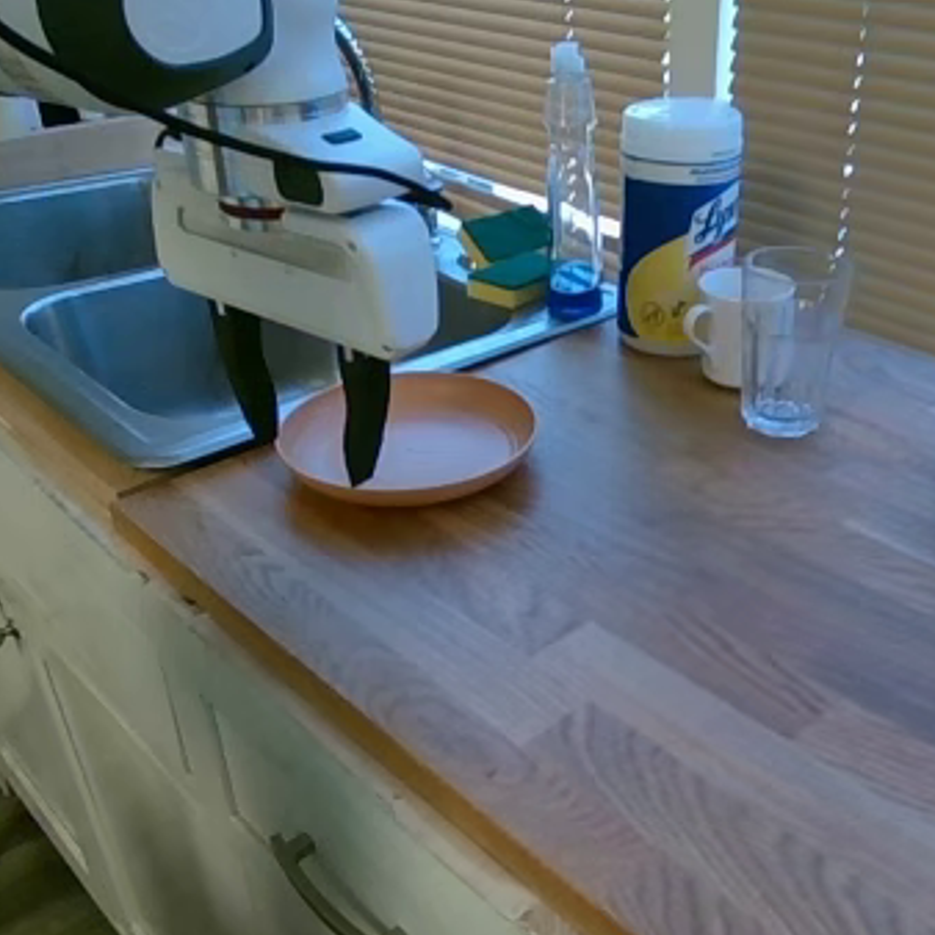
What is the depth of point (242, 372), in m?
0.67
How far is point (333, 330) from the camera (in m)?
0.59
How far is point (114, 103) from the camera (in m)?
0.46
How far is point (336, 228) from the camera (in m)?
0.54
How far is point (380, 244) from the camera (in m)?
0.54
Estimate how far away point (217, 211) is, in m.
0.61
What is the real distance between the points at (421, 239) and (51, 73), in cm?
18.0
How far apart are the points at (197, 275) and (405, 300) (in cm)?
16.2
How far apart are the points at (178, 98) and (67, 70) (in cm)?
4.4
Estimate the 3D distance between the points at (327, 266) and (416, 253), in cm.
5.0
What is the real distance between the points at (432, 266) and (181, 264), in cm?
17.9
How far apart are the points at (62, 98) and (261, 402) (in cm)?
23.8
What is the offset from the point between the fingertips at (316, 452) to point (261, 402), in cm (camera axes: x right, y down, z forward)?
-3.5, -3.1, 0.2
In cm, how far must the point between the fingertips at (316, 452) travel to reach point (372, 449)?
5.4
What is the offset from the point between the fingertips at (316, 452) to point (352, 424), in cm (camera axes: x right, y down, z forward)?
3.4, -1.3, -5.3
